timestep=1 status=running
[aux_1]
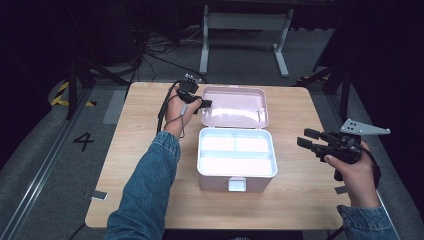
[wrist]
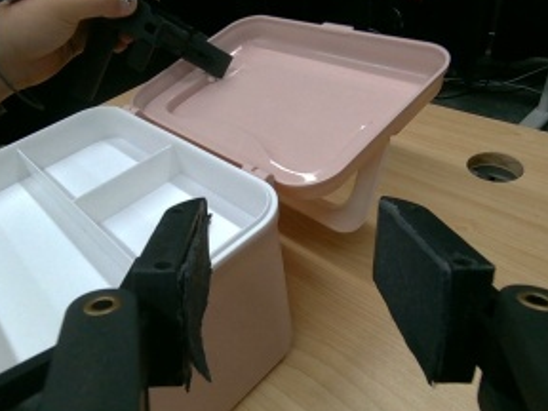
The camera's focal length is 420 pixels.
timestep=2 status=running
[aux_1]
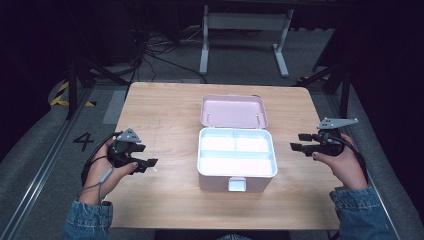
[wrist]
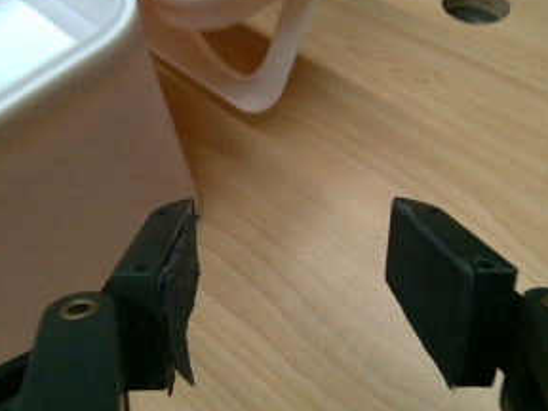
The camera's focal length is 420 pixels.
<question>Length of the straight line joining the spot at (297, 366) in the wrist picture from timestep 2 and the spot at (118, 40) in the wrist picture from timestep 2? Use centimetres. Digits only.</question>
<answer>16.0</answer>
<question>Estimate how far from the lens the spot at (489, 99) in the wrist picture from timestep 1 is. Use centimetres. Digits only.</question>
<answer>174.4</answer>
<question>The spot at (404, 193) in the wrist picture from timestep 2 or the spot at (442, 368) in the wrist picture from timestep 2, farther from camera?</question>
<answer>spot at (404, 193) in the wrist picture from timestep 2</answer>
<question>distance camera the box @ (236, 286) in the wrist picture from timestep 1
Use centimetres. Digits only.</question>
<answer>20.7</answer>
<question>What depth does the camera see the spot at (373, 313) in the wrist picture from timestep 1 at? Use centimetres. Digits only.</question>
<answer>30.8</answer>
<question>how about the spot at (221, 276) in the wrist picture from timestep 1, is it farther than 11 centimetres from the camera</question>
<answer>Yes.</answer>
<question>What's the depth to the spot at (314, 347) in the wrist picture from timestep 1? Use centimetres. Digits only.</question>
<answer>29.3</answer>
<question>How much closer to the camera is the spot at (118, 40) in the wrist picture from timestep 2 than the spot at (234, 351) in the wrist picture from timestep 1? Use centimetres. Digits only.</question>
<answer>10.8</answer>
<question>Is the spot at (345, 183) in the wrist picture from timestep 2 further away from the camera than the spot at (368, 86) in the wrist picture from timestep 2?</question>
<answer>No.</answer>
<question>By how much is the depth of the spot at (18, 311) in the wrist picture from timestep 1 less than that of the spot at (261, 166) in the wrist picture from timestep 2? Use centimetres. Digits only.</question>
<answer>4.5</answer>
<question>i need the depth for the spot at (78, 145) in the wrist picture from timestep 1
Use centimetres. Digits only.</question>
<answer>32.8</answer>
